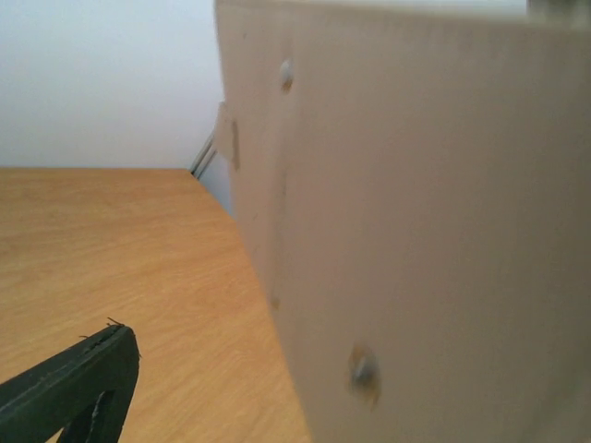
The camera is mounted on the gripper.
Prompt: Estimate depth: the point at [76, 68]. Answer in a sentence.
Response: The camera is separated from the point at [76, 68] by 56.2cm.

Prompt: How far off is the point at [294, 425] from the point at [198, 28]? Answer in a sentence.
Response: The estimated distance from the point at [294, 425] to the point at [198, 28] is 70.9cm.

Prompt: How far from the camera would you say the point at [49, 288] is? Answer in a sentence.
Response: The point at [49, 288] has a depth from the camera of 47.5cm.

Prompt: Say the depth of the point at [91, 207]. Answer in a sentence.
Response: In camera coordinates, the point at [91, 207] has a depth of 63.6cm.

Prompt: Is the camera closer to the point at [294, 425] than to the point at [198, 28]?
Response: yes

